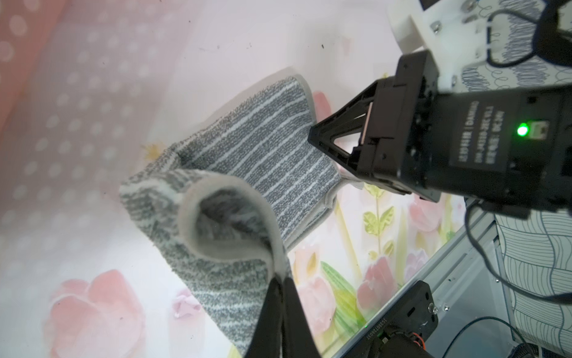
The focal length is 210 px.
* **the square dishcloth at x=262, y=143 depth from viewpoint:** 0.182 metres
* **the spot at x=213, y=146 depth from viewpoint:** 0.164 metres
* **the spot at x=406, y=130 depth from viewpoint:** 0.121 metres
* **the spot at x=338, y=269 depth from viewpoint:** 0.229 metres
